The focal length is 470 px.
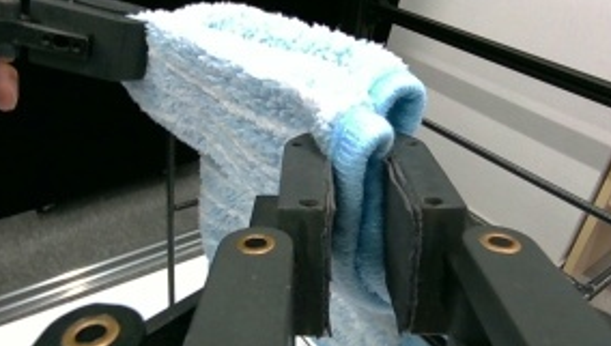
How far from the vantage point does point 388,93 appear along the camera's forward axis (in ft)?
0.328

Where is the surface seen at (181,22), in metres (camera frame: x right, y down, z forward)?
(-0.045, -0.055, 0.167)

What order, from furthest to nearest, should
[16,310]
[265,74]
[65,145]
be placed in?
[65,145] → [16,310] → [265,74]

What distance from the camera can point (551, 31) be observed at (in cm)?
120.3

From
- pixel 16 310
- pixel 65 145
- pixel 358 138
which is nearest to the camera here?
pixel 358 138

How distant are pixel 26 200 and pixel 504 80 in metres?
1.448

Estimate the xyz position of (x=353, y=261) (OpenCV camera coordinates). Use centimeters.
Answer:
(1.0, 1.8, 9.6)

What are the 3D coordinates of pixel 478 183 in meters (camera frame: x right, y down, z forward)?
(0.568, 0.034, 1.529)

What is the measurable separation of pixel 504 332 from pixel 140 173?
1644 millimetres

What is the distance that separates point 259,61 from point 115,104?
4.458 ft

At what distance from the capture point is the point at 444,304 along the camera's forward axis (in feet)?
0.252

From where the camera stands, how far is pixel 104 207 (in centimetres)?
154.5

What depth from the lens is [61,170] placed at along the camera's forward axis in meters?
1.383

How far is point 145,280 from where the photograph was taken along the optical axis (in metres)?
0.481

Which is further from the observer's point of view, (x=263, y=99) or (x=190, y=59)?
(x=190, y=59)

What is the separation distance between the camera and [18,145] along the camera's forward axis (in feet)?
4.131

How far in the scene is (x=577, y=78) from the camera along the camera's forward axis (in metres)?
0.917

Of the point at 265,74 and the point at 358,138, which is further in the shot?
the point at 265,74

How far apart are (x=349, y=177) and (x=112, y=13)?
127 mm

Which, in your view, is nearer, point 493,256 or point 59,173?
point 493,256

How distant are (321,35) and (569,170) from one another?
136.1 cm

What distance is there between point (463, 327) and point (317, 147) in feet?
0.146

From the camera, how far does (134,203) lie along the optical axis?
1.577 m
